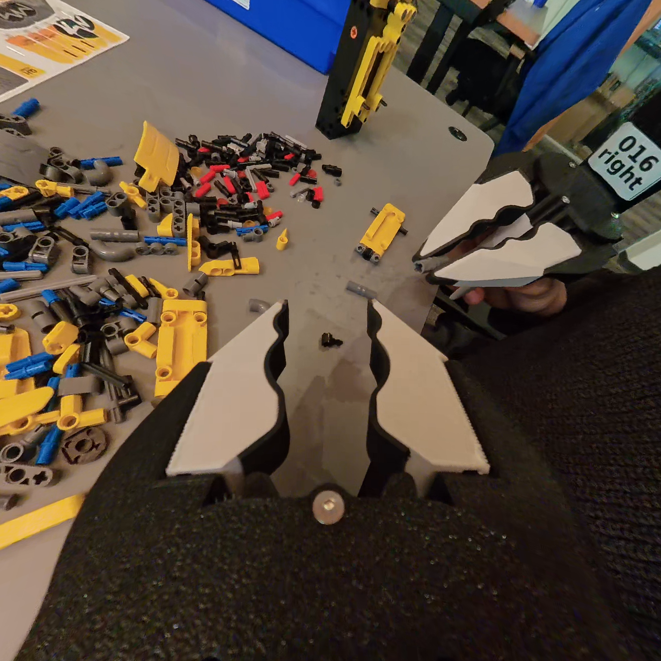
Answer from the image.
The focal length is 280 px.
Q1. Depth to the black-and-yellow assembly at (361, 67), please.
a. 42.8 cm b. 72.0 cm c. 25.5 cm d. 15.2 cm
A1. c. 25.5 cm

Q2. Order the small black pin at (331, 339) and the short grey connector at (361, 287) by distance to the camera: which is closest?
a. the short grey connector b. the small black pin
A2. b. the small black pin

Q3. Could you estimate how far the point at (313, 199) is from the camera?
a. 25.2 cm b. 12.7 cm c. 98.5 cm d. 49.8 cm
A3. a. 25.2 cm

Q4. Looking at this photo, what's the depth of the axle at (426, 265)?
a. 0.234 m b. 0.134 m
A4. b. 0.134 m

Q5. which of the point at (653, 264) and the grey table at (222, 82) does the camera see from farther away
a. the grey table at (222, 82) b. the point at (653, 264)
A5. b. the point at (653, 264)

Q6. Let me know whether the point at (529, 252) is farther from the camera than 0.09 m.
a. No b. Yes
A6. b. Yes

